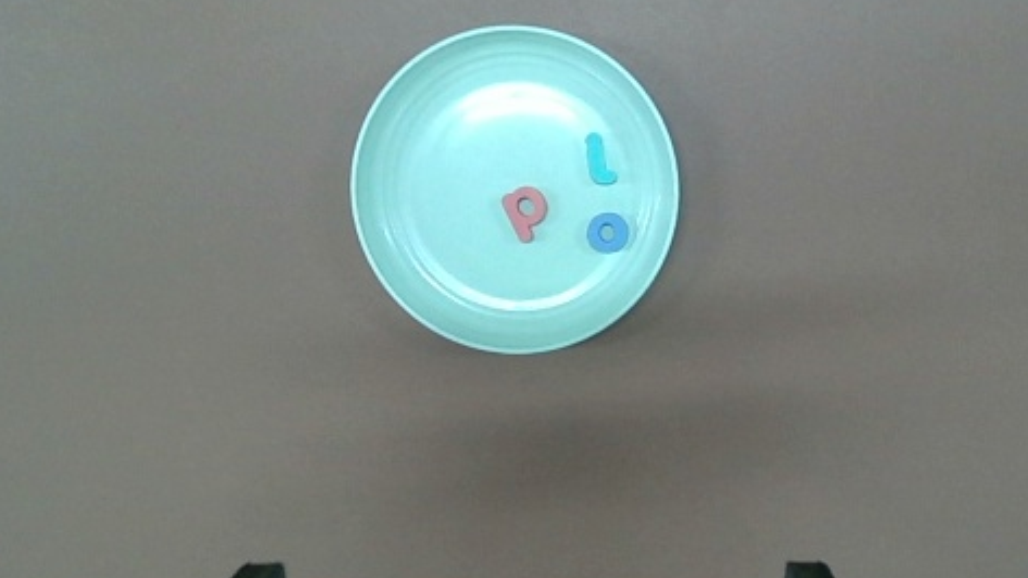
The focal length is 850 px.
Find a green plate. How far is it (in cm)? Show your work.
Position in the image: (514, 187)
Endpoints: (398, 72), (632, 306)
Size in the image = √((632 − 398)² + (306 − 72)²) = 331 px
True size ≈ 19.7 cm
Distance from the camera = focal length × true size / size in the image = 850 × 19.7 / 331 = 50.6 cm
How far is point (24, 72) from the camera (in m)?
0.525
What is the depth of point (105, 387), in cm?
55.5
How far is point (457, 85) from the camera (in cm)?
51.4
